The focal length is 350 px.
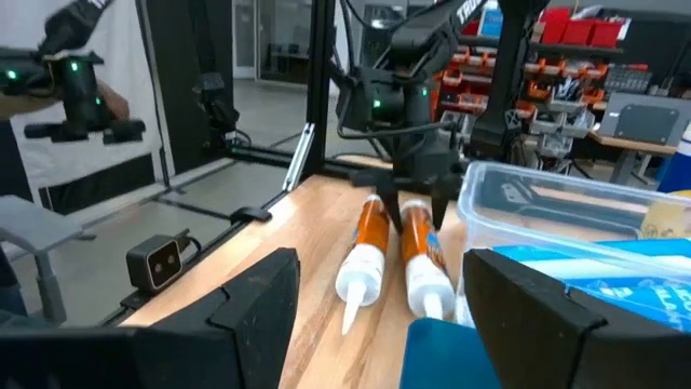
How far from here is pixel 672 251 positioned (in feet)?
1.017

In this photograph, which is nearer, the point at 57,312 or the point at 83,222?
the point at 57,312

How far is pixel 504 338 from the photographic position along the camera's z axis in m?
0.081

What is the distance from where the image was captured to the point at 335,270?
439mm

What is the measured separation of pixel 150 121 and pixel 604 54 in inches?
110.68

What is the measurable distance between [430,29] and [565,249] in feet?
0.996

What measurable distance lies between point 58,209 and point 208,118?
1.844 meters

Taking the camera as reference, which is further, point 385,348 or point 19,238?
point 19,238

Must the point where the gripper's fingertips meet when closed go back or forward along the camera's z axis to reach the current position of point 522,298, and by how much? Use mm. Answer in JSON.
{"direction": "back", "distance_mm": 36}

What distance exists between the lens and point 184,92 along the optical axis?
2702mm

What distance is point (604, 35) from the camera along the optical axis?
67.93 inches

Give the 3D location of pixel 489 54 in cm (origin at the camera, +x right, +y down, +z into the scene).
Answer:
(84.1, -84.9, 207.6)

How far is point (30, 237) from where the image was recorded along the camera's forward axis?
28.23 inches

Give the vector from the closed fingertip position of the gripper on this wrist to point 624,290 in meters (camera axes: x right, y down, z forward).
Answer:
(0.187, 0.048, 0.139)

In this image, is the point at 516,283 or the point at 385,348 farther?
the point at 385,348

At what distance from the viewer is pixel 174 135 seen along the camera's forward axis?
8.854 feet

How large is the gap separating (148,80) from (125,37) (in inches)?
11.56

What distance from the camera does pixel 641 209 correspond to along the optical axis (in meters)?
0.387

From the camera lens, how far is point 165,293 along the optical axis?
1.239 feet

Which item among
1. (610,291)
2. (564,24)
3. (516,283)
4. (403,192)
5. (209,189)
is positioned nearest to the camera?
(516,283)

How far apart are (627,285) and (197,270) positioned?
418mm

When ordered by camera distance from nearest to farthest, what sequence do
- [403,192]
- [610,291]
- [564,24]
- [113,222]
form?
[610,291], [403,192], [564,24], [113,222]

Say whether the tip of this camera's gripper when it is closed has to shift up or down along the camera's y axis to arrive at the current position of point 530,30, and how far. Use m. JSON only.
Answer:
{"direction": "up", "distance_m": 0.281}

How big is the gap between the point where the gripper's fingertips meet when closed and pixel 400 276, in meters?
0.343

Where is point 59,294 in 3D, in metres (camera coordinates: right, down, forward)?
(-0.674, 0.227, 0.809)

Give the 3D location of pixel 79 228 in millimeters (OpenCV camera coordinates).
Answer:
(-591, 69, 761)

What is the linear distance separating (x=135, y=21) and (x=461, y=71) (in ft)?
6.988
